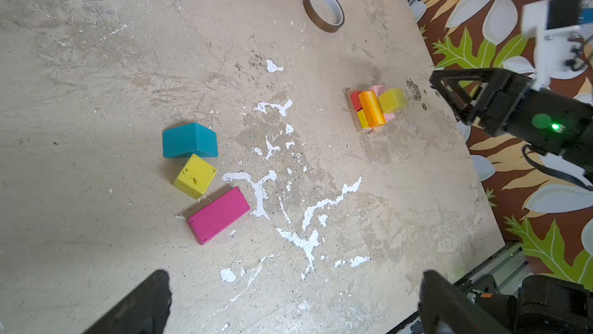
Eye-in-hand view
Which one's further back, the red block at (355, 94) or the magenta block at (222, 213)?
the red block
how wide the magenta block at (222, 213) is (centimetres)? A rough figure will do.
3 centimetres
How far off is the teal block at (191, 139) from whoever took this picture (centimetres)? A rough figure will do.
27 centimetres
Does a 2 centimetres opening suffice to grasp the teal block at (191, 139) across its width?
nope
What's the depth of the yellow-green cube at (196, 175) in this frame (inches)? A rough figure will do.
10 inches
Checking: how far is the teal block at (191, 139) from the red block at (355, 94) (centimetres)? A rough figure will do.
28 centimetres
